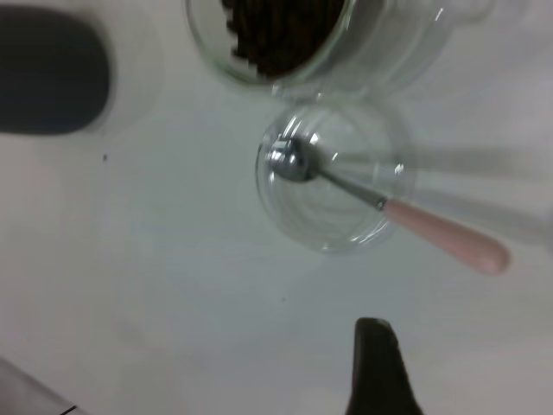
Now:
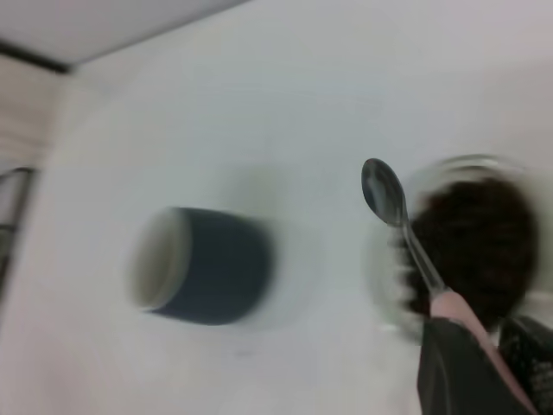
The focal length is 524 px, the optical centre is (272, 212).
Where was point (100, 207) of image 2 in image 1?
out of view
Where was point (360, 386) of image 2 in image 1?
[223, 167]
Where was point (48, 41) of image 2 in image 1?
out of view
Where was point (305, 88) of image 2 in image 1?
out of view
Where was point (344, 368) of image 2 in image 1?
[206, 154]
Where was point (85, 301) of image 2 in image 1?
out of view
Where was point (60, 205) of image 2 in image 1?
out of view
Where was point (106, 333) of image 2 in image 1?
out of view
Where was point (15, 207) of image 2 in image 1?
out of view
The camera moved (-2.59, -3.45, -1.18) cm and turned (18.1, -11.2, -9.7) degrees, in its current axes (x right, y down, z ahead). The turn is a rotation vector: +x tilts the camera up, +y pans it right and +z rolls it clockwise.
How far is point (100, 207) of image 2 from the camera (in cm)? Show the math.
In image 1: out of view, so can't triangulate
Estimated depth ≈ 70.7 cm
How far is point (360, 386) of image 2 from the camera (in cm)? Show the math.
In image 1: (223, 167)
Lens distortion: small
Without the rotation = (223, 167) rotated by (-18.1, 11.2, 9.7) degrees = (320, 336)
Disparity in y = 336 − 386 = -50 px
Pixels from centre = 336 − 212 = 124 px
Depth = (focal length × move down − pixels from centre × move ahead) / disparity = (524 × (-3.45) − 124 × (-1.18)) / (-50) = (-1807.8 − (-146.32)) / (-50) = -1661.48 / (-50) = 33.2 cm
